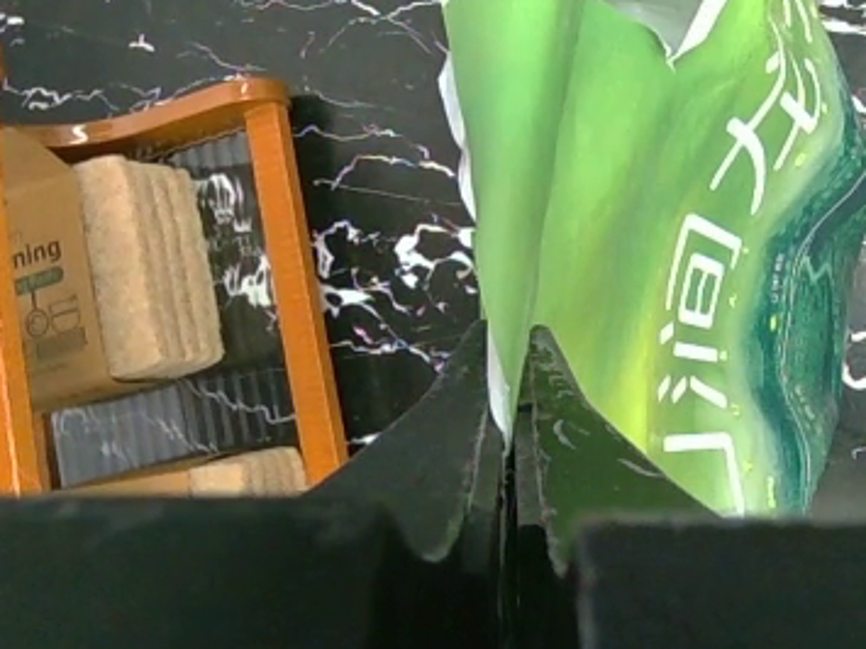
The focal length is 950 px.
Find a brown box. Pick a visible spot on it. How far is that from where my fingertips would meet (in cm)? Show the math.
Where the fingertips would meet: at (510, 349), depth ≈ 14.9 cm
Brown box: at (62, 333), depth ≈ 42.2 cm
Forward = object depth − fingertip depth = 42.2 − 14.9 = 27.3 cm
Right of the fingertips ≈ -20.3 cm
Down from the fingertips ≈ 2.8 cm
Distance = √(forward² + right² + down²) = √(27.3² + (-20.3)² + 2.8²) = 34.1 cm
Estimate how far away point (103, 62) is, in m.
0.517
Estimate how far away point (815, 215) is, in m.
0.271
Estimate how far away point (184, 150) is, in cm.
48.8
